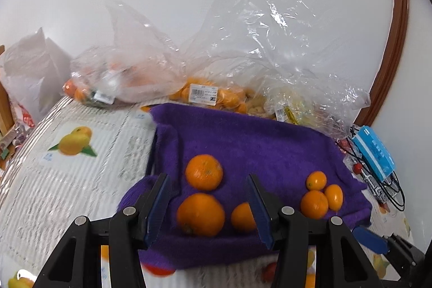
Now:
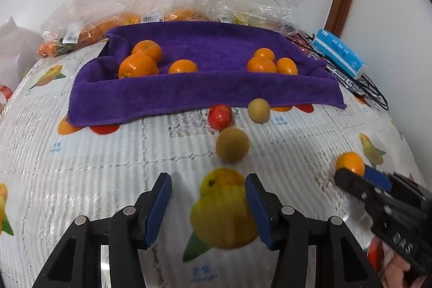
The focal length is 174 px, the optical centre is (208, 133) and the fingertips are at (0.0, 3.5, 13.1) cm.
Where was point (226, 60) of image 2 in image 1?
[280, 183]
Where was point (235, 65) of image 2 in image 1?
[289, 191]
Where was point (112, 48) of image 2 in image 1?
[160, 149]
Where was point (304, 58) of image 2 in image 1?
[348, 178]
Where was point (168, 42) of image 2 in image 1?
[220, 140]
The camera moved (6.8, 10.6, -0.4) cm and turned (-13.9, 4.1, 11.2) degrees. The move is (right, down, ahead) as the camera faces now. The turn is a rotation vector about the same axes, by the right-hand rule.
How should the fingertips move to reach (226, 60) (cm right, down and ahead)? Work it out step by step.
Same point in image 1: (280, 183)
Lens distortion: too large to triangulate
Depth by eye ≈ 25.0 cm
Right of the camera ≈ 2.8 cm
Down from the camera ≈ -11.2 cm
From the fingertips = (right, down, depth) - fingertips = (2.8, -11.2, 25.0) - (0.0, 3.5, 13.1) = (2.8, -14.7, 11.9) cm
Between the fingers? no
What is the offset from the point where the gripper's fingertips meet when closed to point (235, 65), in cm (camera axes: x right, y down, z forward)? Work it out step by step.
Same point in image 1: (289, 191)
Lens distortion: too large to triangulate
Depth by eye ≈ 24.2 cm
Right of the camera ≈ 4.1 cm
Down from the camera ≈ -10.1 cm
From the fingertips = (right, down, depth) - fingertips = (4.1, -10.1, 24.2) - (0.0, 3.5, 13.1) = (4.1, -13.6, 11.1) cm
Between the fingers? no
